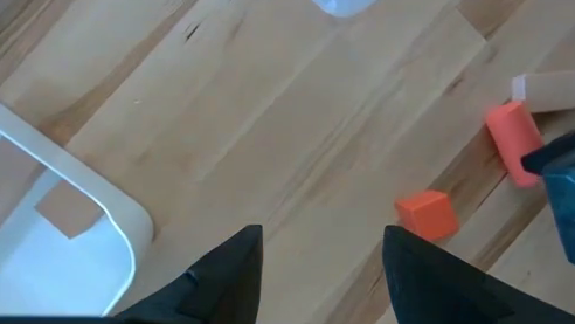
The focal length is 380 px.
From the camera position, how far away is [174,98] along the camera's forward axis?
27.6 centimetres

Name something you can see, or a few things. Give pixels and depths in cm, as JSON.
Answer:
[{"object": "pale wood block", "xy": [555, 88], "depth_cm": 28.9}]

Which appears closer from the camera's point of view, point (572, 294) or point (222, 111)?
point (222, 111)

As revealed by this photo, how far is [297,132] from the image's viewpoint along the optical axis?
0.935 feet

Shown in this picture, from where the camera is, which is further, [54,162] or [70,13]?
[70,13]

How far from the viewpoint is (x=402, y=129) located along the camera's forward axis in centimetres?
29.3

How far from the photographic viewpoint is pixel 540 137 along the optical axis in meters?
0.281

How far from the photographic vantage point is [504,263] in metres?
0.305

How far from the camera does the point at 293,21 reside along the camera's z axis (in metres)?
0.282

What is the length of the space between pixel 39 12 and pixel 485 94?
33.3 centimetres

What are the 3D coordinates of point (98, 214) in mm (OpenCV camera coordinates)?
(-125, 35, 251)

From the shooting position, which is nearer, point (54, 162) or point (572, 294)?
point (54, 162)

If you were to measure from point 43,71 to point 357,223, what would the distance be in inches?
9.87

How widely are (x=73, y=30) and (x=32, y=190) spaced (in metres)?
0.114

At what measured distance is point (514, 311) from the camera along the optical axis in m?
0.060

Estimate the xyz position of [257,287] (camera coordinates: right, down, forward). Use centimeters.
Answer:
(-0.7, 3.1, 9.3)

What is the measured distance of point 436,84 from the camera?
29.4cm

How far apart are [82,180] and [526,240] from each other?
0.337 m
